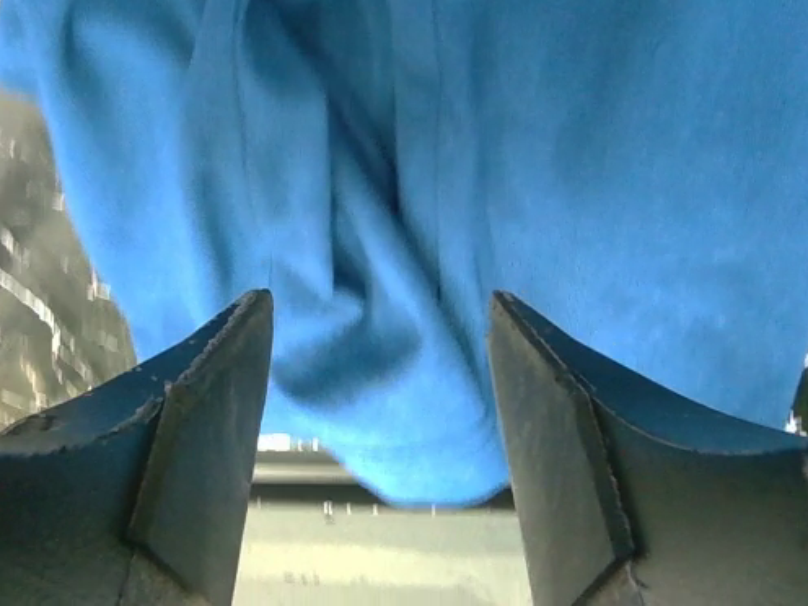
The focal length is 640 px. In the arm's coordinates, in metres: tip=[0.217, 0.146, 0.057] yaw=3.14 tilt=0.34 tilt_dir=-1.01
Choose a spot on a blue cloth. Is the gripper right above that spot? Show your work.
Blue cloth: pixel (386, 75)
Spot straight below the gripper: (396, 240)
Gap right in the image: about -0.004 m
Gap up in the image: about 0.042 m
Image right, in the arm's axes = (cos(yaw), sin(yaw)) = (cos(3.14), sin(3.14)) = (-1.000, 0.002)
Image up, in the arm's axes = (-sin(yaw), cos(yaw)) = (-0.002, -1.000)
Move = gap right * image right + gap up * image up = -0.004 * (-1.000, 0.002) + 0.042 * (-0.002, -1.000) = (0.004, -0.042) m
New position = tip + move = (0.217, 0.146) + (0.004, -0.042) = (0.221, 0.104) m
Distance to move = sqrt(0.004^2 + (-0.042)^2) = 0.042 m
Lined up (within 0.02 m)? 0.042 >= 0.02, so no
